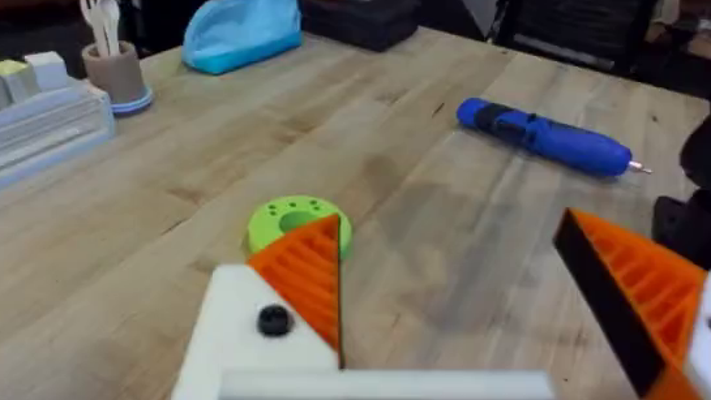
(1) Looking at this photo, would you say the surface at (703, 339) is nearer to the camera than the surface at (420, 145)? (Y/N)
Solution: Y.
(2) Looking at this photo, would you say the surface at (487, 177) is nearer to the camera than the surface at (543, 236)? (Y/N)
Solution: N.
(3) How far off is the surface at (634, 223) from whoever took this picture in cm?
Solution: Approximately 50.0 cm.
